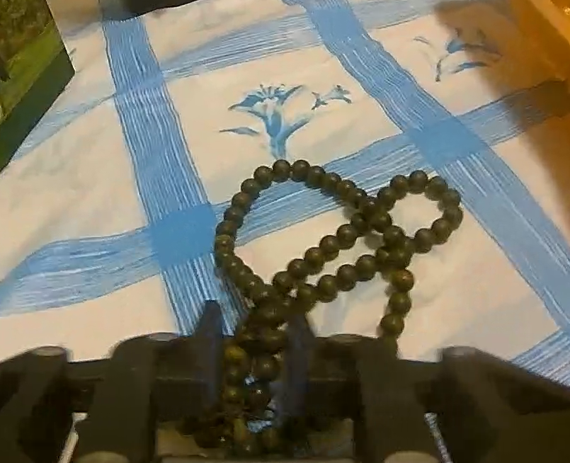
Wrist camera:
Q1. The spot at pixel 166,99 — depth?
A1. Approximately 26.1 cm

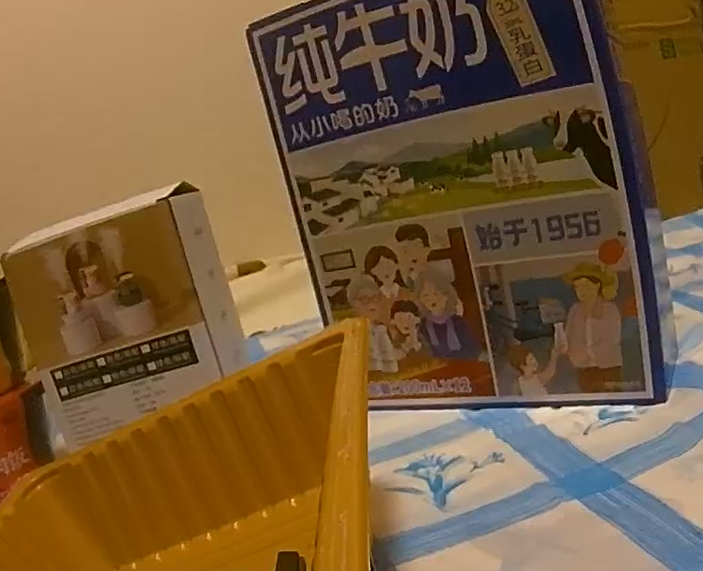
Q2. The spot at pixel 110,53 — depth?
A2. Approximately 118.6 cm

